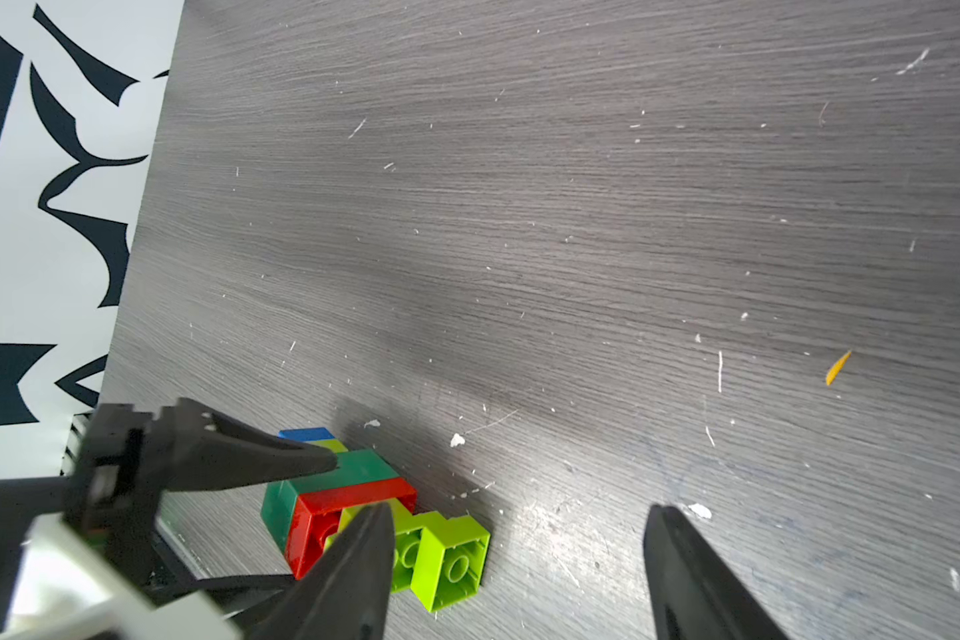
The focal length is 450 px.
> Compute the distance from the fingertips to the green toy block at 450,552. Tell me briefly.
About 16 centimetres.
